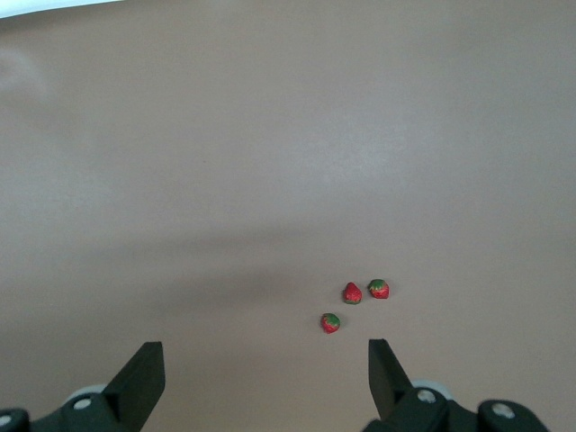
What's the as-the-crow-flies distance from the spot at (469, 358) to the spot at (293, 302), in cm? Between the spot at (469, 358) and the spot at (293, 302), the distance is 33.3cm.
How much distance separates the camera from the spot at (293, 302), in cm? From the viewpoint of this photo, the spot at (293, 302) is 62.4cm away.
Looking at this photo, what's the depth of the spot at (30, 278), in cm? Measured from the camera, the spot at (30, 278) is 63.6cm away.
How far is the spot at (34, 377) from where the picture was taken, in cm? Along the camera's viewing axis, the spot at (34, 377) is 65.7cm out.
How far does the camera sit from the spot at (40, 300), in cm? The depth of the spot at (40, 300) is 64.0cm.
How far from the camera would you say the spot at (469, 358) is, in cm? The spot at (469, 358) sits 62.3cm from the camera.
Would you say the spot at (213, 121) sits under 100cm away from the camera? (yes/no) Yes
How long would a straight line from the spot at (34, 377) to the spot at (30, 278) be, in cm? The direct distance between the spot at (34, 377) and the spot at (30, 278) works out to 19.3cm.
